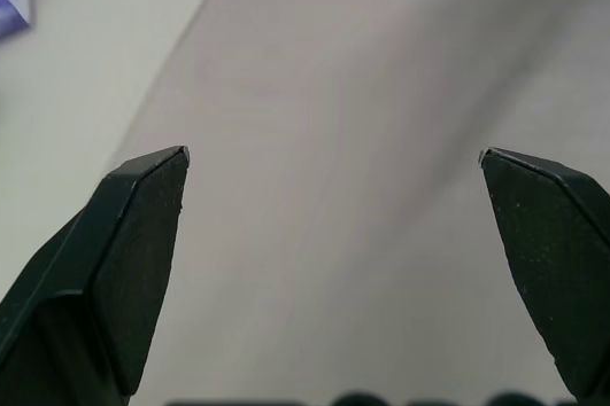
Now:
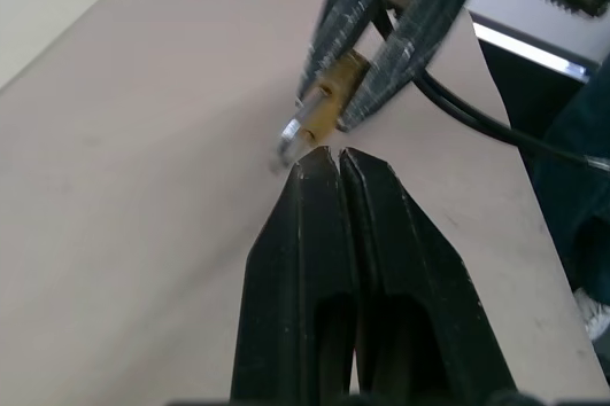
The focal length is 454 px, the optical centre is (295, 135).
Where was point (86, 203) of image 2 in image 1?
[295, 99]
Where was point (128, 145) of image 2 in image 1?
[319, 41]
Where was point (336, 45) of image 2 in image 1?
moved
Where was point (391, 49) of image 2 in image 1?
moved
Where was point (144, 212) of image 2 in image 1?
[352, 99]
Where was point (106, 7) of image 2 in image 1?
out of view
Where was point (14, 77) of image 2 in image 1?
[203, 4]
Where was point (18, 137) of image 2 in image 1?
[221, 53]
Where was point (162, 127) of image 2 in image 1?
[349, 18]
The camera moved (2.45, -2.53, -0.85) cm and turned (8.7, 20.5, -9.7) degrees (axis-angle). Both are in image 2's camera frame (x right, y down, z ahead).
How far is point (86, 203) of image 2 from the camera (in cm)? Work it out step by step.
In image 1: (295, 99)
Lens distortion: small
With the camera's turn undone = (295, 99) rotated by (-8.7, -20.5, 9.7) degrees = (126, 154)
Parallax in y = 154 − 203 = -49 px
Pixels from centre = 154 − 135 = 19 px
Depth = (focal length × move down − pixels from centre × move ahead) ÷ parallax = (454 × (-2.53) − 19 × (-0.85)) ÷ (-49) = (-1148.62 − (-16.15)) ÷ (-49) = -1132.47 ÷ (-49) = 23.1 cm
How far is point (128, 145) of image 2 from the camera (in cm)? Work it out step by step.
In image 1: (319, 41)
Lens distortion: small
With the camera's turn undone = (319, 41) rotated by (-8.7, -20.5, 9.7) degrees = (164, 101)
Parallax in y = 101 − 145 = -44 px
Pixels from centre = 101 − 135 = -34 px
Depth = (focal length × move down − pixels from centre × move ahead) ÷ parallax = (454 × (-2.53) − (-34) × (-0.85)) ÷ (-44) = (-1148.62 − 28.9) ÷ (-44) = -1177.52 ÷ (-44) = 26.8 cm
